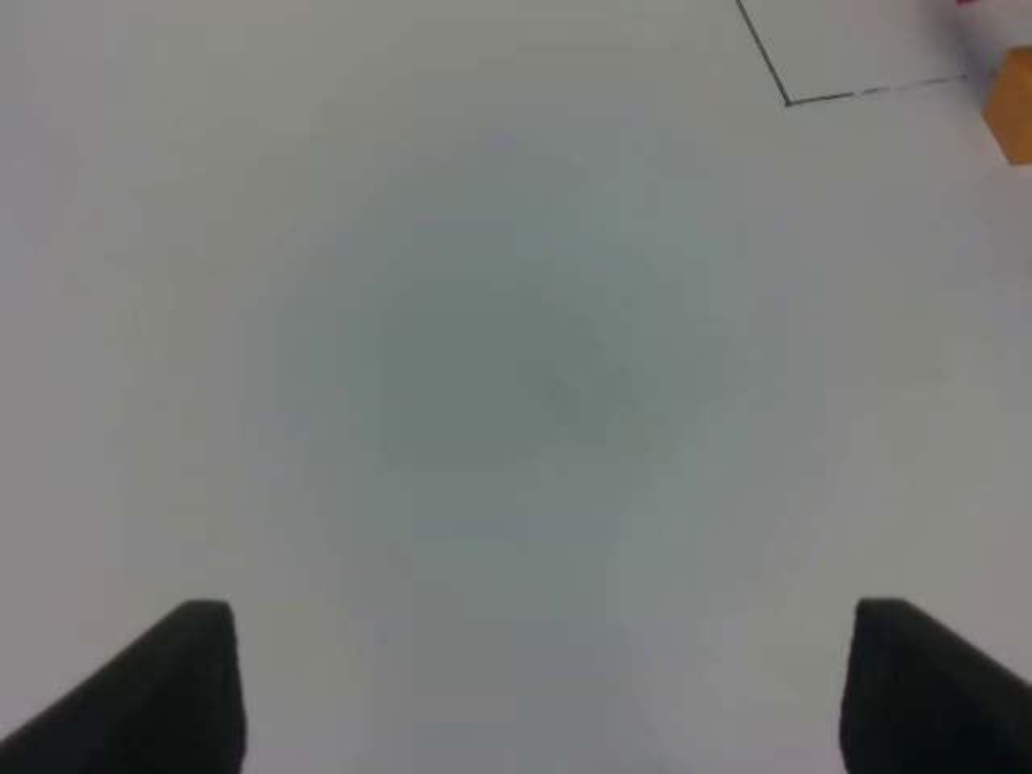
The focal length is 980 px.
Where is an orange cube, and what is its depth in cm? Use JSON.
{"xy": [1008, 112], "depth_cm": 49.2}
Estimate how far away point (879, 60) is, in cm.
53.4
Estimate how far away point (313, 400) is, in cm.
43.0
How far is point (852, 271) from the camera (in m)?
0.452
